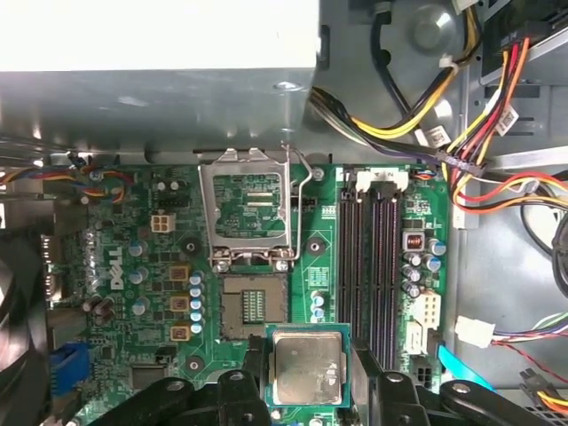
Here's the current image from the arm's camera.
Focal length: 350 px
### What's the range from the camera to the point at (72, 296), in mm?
214

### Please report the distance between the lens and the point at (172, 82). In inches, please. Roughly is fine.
3

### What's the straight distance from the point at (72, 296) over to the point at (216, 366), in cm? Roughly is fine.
10

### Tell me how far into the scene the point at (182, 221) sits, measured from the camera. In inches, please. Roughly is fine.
8

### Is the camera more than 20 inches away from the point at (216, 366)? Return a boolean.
false

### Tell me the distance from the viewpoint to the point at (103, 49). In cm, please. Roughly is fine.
7

